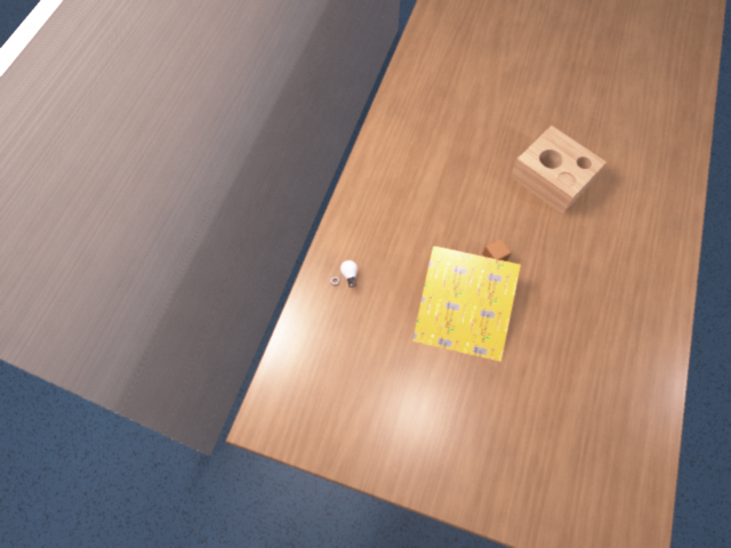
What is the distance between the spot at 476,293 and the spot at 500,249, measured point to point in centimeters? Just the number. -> 9.0
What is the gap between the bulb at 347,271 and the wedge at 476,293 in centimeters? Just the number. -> 10.6
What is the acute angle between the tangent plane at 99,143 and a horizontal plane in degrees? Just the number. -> 90
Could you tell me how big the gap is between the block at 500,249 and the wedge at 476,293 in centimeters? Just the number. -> 0.7
